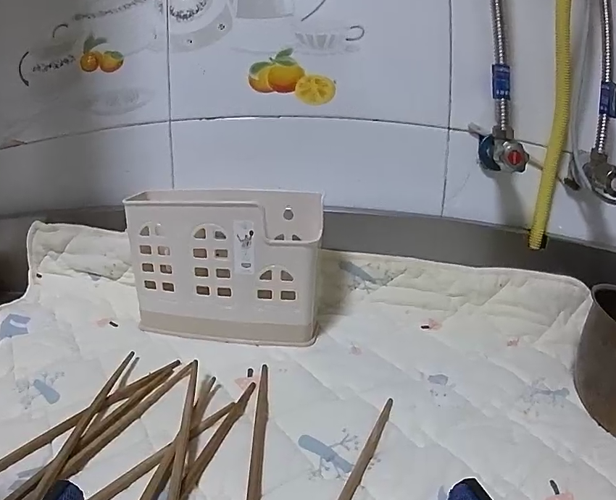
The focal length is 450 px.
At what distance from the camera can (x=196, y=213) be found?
405 mm

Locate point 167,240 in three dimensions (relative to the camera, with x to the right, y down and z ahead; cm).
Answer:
(-13.4, -1.2, 42.0)

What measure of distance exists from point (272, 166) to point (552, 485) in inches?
17.44

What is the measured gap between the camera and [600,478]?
0.26m

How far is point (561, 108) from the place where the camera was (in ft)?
1.47

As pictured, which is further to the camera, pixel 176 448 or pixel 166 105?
pixel 166 105

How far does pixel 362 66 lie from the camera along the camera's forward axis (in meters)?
0.49

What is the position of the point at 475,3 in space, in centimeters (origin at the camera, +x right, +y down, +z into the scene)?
(20.1, -30.6, 45.0)

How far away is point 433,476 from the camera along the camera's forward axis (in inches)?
10.53

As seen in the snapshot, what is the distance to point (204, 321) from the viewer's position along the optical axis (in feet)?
1.44

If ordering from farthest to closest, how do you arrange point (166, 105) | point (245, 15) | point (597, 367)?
point (166, 105) → point (245, 15) → point (597, 367)

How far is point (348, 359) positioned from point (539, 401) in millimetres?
189

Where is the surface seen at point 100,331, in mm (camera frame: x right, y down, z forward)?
(-228, 83, 448)

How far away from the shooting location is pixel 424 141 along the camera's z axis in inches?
20.01

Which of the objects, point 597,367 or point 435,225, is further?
point 435,225

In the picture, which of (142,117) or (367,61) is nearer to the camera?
(367,61)

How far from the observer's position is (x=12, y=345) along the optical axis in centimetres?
40.8

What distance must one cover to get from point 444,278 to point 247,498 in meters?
0.36

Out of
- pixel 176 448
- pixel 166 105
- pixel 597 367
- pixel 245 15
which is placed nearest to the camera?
pixel 176 448

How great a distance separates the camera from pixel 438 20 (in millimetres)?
463

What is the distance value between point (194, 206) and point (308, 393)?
0.645ft

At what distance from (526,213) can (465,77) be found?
0.591ft

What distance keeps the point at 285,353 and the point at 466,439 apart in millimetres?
192
